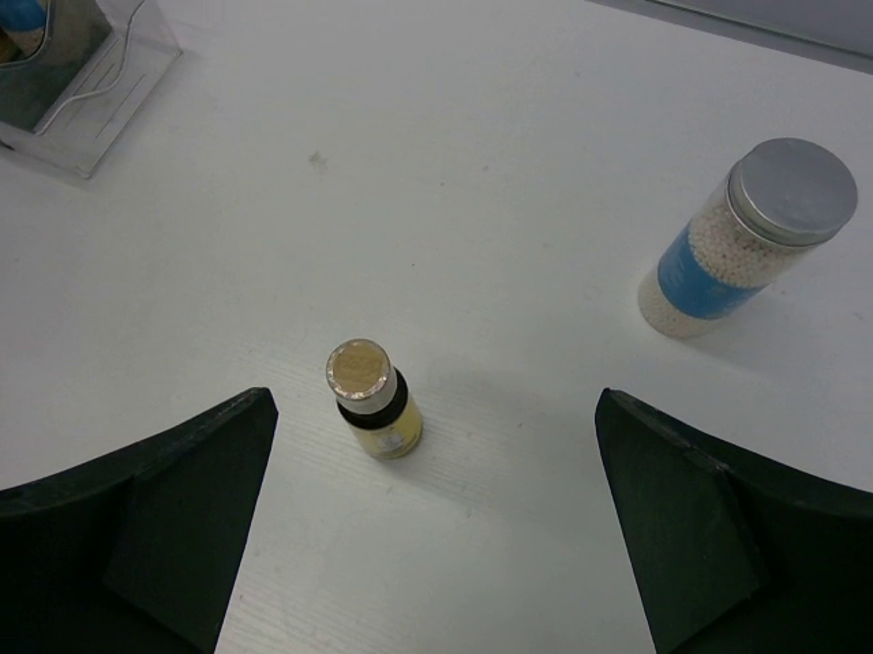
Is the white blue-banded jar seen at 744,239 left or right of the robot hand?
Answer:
right
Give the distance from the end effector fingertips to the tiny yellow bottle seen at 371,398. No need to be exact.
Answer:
about 8 cm
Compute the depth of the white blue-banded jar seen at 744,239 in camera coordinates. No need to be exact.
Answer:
about 27 cm
